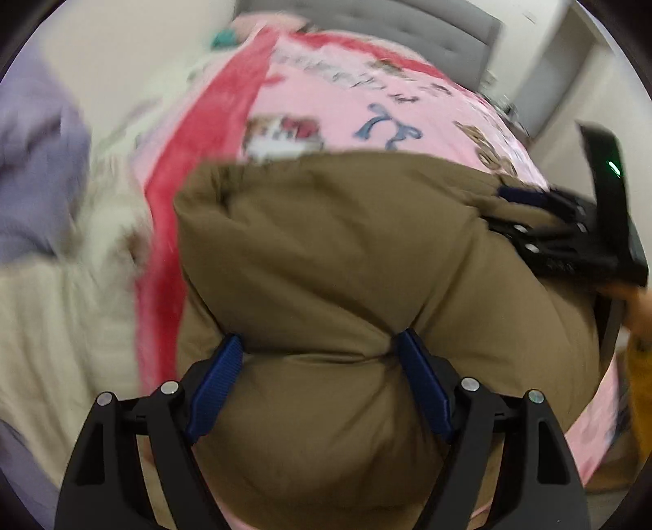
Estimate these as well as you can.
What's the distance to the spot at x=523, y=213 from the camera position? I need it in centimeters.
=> The depth is 14.6 cm.
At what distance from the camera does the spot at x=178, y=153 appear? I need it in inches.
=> That's 11.3 in.
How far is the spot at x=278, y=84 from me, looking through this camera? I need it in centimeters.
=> Depth: 44.0 cm.
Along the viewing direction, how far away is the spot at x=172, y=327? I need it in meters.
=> About 0.189 m.
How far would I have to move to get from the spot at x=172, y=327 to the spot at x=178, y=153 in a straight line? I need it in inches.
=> Roughly 9.9 in.
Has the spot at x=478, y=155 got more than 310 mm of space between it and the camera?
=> Yes
